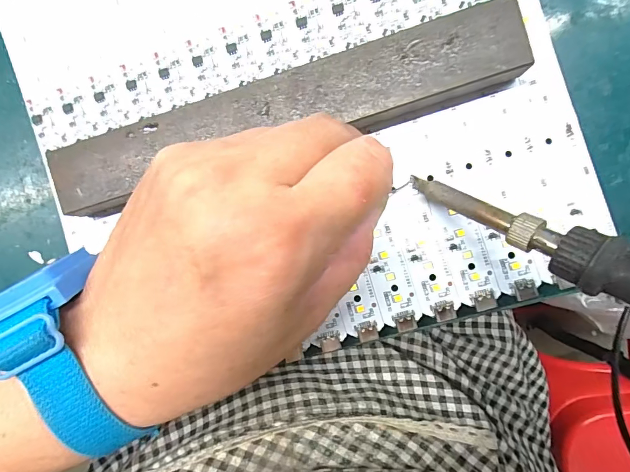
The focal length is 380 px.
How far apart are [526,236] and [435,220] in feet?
0.138

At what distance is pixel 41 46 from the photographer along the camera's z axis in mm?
185

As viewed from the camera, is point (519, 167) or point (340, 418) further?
point (340, 418)

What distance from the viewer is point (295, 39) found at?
0.177m

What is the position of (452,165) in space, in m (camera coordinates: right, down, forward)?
(0.061, -0.031, 0.170)

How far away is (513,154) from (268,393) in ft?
0.669

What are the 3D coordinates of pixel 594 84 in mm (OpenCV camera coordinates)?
(124, -67, 174)

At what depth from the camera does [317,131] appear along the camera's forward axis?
0.383 ft

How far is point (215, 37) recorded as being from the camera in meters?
0.179

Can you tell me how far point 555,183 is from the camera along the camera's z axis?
166mm

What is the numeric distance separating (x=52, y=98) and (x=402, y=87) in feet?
0.554

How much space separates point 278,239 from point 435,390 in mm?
236

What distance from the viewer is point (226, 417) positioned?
0.251 m

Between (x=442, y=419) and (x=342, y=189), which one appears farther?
(x=442, y=419)

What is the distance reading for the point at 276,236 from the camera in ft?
0.294

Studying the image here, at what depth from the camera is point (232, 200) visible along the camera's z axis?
0.093 m

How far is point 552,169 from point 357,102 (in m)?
0.090

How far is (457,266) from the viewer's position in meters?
0.168

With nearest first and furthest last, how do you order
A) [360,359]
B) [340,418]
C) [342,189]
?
[342,189] < [340,418] < [360,359]

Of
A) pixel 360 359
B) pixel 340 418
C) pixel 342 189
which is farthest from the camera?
pixel 360 359

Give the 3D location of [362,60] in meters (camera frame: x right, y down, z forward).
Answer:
(0.020, -0.072, 0.158)

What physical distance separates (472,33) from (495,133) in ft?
0.138

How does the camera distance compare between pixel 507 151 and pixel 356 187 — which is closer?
pixel 356 187
